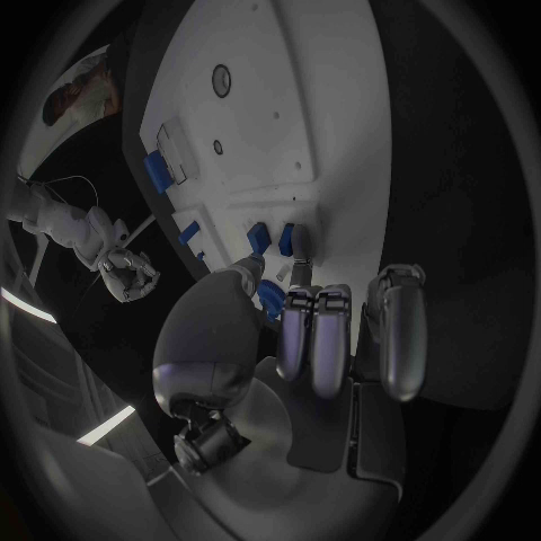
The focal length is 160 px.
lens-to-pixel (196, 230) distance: 0.233 m.
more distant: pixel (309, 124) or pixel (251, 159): Pixel (251, 159).
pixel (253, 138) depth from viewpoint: 0.097 m.
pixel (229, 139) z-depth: 0.108 m.
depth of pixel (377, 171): 0.072 m.
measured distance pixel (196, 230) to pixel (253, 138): 0.179 m.
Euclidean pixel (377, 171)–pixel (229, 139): 0.114 m.
